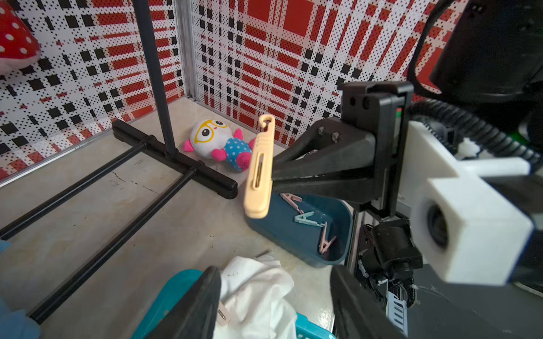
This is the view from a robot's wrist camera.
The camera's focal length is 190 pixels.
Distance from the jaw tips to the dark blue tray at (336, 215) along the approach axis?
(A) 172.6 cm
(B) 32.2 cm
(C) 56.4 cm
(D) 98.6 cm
(B)
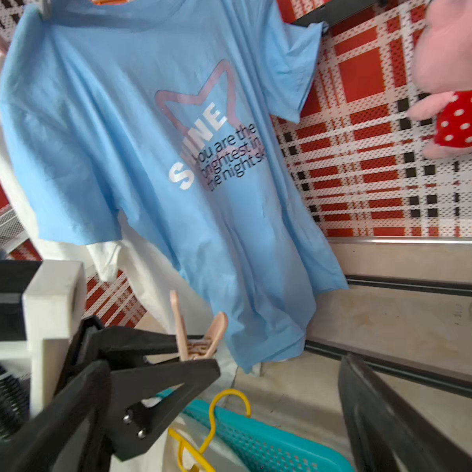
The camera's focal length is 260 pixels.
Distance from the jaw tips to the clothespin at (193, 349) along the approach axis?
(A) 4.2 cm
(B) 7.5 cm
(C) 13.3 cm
(B)
